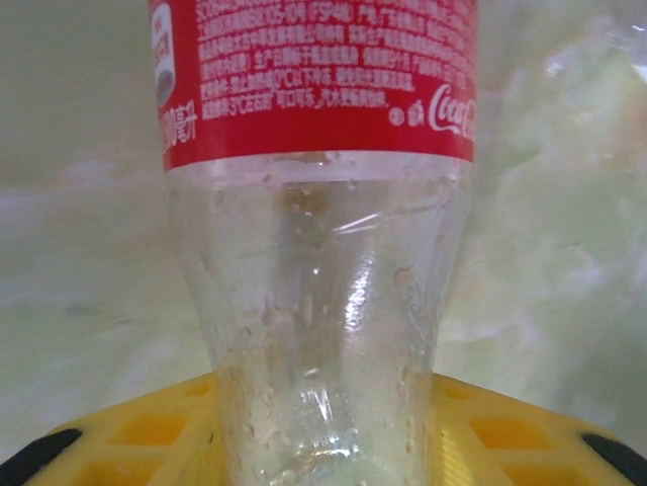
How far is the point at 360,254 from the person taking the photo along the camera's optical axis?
6.0 centimetres

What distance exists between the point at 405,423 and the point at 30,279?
0.10 m

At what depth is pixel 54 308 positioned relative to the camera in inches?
3.92

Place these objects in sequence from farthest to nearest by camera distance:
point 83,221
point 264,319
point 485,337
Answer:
1. point 485,337
2. point 83,221
3. point 264,319

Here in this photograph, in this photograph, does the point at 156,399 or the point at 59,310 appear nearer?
the point at 156,399

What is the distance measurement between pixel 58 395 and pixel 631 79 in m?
0.21

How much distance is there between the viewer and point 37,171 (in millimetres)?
96

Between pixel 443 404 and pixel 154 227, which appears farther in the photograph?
pixel 154 227

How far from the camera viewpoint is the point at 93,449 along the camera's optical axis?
59 millimetres

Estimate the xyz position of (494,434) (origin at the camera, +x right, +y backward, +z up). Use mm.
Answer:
(31, -71, -34)

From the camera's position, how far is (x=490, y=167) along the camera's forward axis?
5.26 inches

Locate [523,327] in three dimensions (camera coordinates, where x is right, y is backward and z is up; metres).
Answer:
(0.072, -0.143, -0.031)

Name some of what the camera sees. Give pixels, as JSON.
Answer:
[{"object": "clear plastic bottle", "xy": [318, 254]}]

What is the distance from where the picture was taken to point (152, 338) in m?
0.11

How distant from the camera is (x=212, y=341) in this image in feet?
0.22

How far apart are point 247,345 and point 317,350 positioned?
0.036 feet

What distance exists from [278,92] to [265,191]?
14mm

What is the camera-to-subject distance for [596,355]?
0.15 meters
